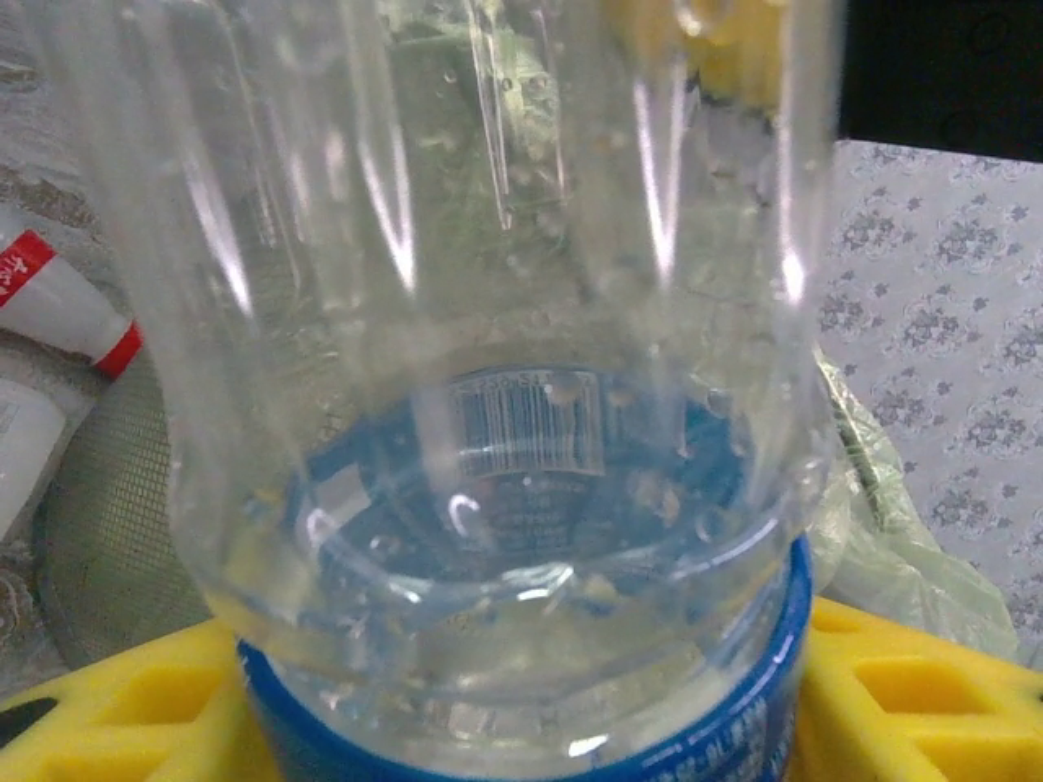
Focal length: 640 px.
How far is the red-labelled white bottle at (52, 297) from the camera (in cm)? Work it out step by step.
Physical size ≈ 3.7 cm
Opposite edges: (20, 333), (76, 272)
Apparent size = √((76 − 20)² + (333 − 272)²) = 83 px
Distance from the camera = focal length × physical size / apparent size = 640 × 3.7 / 83 = 28.5 cm
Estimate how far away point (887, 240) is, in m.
0.63
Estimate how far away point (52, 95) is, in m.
0.39
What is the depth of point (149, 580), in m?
0.24
